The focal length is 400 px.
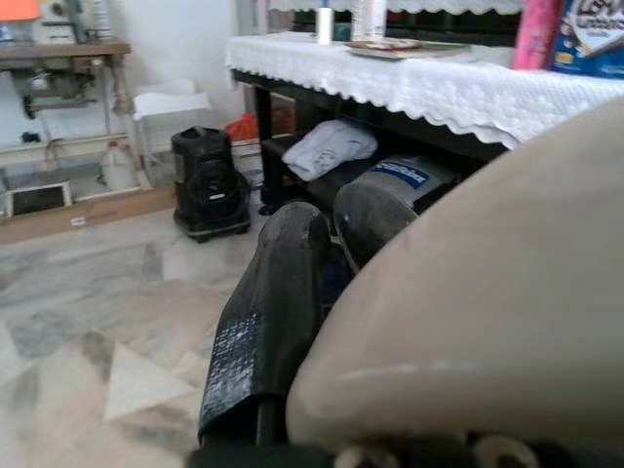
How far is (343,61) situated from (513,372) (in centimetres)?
105.1

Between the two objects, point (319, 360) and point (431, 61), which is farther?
point (431, 61)

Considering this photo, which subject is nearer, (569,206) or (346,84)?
(569,206)

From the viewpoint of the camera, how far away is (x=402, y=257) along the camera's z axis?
89 mm

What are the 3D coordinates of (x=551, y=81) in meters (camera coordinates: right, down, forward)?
(0.385, -0.239, 0.632)

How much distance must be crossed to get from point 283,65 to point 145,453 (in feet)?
3.669

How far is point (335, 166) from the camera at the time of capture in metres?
1.078

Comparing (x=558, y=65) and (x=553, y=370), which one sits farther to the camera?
(x=558, y=65)

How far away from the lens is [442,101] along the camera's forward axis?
79.9 cm

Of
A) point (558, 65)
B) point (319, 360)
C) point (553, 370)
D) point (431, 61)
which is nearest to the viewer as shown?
point (553, 370)

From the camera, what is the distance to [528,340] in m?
0.064

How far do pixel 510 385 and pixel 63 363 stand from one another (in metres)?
1.302

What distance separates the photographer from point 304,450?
82 mm

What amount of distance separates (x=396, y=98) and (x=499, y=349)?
0.893m

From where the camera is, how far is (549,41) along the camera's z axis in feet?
2.174

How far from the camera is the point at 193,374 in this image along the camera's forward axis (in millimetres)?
1065

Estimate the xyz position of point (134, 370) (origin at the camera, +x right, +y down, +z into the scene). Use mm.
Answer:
(-484, 383, 1072)

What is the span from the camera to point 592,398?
6.1cm

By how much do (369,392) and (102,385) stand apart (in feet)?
3.834

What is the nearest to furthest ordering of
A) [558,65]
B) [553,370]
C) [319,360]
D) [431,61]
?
1. [553,370]
2. [319,360]
3. [558,65]
4. [431,61]

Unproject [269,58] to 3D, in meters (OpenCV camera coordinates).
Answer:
(-0.140, -0.569, 1.303)

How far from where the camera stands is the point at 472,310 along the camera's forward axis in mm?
71

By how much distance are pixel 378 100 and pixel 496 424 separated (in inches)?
36.95
